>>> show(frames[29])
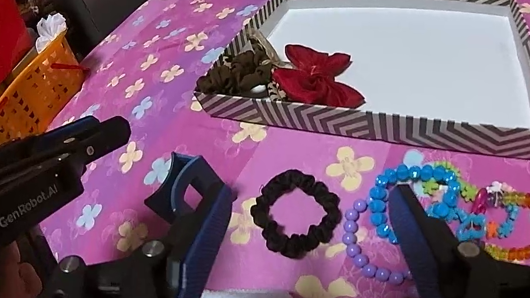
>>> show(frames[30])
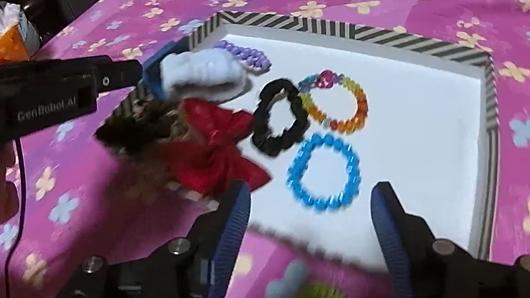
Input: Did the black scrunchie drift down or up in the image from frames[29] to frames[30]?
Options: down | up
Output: up
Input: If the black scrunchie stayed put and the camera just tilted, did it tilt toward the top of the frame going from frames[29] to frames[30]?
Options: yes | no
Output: no
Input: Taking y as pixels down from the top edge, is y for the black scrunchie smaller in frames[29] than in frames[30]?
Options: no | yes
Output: no
